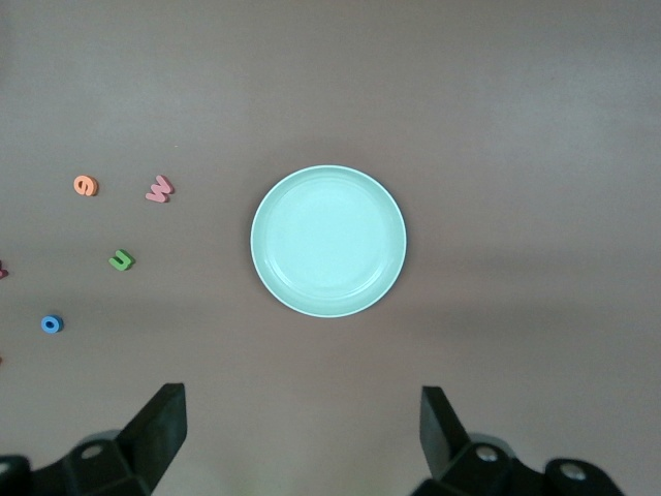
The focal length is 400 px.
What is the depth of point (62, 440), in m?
0.602
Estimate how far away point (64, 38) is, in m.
0.484
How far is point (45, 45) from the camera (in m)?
0.486
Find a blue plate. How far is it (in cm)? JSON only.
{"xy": [328, 231], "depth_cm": 52.6}
